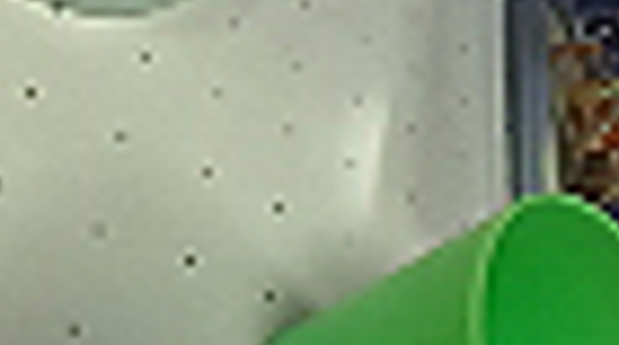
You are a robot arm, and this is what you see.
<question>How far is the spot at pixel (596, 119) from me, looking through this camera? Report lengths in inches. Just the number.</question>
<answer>11.2</answer>
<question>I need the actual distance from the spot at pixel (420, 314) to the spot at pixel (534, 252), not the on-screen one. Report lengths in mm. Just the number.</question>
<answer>48</answer>
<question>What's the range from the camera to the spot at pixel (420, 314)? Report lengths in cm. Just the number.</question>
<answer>15.1</answer>
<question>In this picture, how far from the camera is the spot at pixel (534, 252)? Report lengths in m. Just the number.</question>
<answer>0.187</answer>
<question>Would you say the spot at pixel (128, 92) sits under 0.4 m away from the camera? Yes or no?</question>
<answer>yes</answer>
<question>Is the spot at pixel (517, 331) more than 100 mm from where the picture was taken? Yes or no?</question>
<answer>yes</answer>
